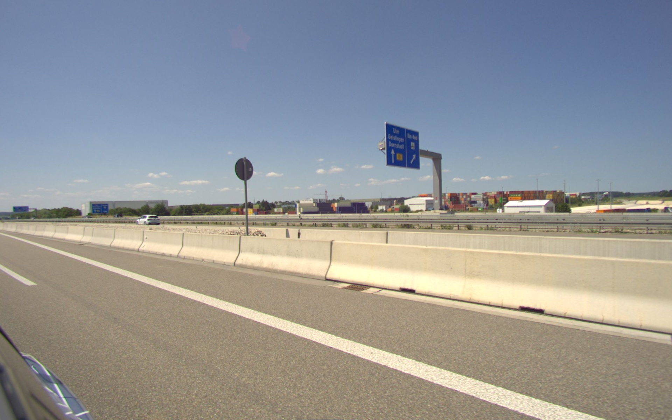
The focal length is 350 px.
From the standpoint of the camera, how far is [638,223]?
59.5 feet

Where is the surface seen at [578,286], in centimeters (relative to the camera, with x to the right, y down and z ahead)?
(338, 102, 476)

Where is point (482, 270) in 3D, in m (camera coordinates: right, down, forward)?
(2.42, 0.96, 5.58)

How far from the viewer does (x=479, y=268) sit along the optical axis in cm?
561

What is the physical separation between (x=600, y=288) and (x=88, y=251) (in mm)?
17439

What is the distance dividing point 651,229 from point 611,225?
7.63ft

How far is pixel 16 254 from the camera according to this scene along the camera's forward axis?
14.4m

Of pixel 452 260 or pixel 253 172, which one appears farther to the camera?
pixel 253 172

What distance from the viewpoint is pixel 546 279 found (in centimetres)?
499

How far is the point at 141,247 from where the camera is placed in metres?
14.3

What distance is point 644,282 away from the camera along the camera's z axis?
14.2 feet

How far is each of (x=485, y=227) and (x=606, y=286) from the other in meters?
21.9

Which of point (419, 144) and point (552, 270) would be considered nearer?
point (552, 270)

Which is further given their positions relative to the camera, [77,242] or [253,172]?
[77,242]

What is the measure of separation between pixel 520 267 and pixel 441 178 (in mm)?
37080

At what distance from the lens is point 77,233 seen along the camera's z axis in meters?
21.0

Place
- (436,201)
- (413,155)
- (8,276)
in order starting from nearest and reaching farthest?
(8,276)
(413,155)
(436,201)

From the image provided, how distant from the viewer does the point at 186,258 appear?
38.3 feet

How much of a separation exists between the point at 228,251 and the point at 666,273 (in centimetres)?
939

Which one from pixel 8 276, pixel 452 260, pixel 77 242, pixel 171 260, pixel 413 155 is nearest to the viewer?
pixel 452 260

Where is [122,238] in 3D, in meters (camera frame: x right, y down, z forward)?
(-9.67, 1.33, 16.19)

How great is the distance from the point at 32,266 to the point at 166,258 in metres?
3.73

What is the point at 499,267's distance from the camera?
543cm
